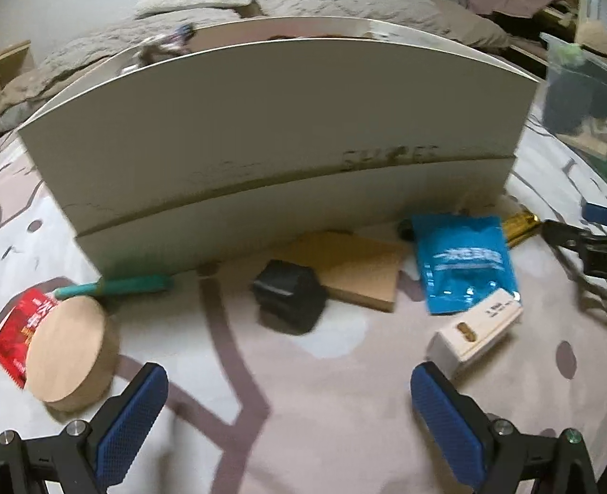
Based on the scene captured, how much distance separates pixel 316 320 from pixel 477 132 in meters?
0.153

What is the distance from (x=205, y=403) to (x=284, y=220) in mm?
102

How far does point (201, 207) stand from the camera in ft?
0.451

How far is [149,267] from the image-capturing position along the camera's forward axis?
0.153 meters

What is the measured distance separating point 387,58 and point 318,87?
1.41 inches

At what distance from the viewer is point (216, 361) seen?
124 mm

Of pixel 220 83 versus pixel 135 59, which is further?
pixel 135 59

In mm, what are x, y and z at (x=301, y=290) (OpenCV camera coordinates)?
(-1, 19, 129)

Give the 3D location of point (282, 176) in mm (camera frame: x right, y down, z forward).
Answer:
(-10, -35, 142)

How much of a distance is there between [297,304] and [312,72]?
0.101m

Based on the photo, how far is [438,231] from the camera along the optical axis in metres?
0.159

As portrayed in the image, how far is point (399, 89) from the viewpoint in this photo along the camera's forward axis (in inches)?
4.79

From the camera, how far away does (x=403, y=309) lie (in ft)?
0.466

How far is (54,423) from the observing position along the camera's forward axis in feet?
0.294

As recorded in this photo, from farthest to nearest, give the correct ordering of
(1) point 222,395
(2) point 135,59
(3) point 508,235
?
(3) point 508,235 > (2) point 135,59 > (1) point 222,395

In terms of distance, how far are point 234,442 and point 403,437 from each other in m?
0.070

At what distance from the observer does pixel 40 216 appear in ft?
0.700

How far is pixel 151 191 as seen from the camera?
123 millimetres

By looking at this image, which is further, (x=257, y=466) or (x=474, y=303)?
(x=474, y=303)

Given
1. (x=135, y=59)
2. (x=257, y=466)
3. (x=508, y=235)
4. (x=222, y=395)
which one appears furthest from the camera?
(x=508, y=235)

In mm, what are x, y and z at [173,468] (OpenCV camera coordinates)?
(-54, 90, 86)

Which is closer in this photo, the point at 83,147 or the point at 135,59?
the point at 83,147

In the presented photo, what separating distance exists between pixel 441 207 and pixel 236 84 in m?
0.158
